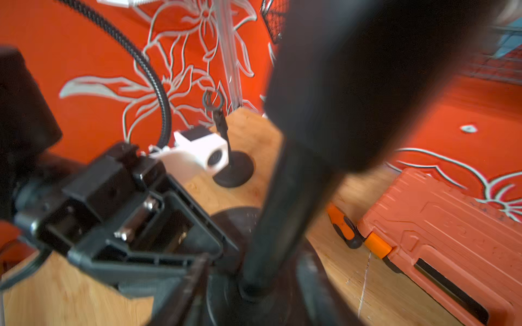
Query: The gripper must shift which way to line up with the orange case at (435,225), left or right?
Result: right
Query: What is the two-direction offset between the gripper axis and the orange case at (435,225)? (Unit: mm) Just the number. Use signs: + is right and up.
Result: [304, -144]
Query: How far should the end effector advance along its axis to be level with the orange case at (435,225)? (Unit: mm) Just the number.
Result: 169
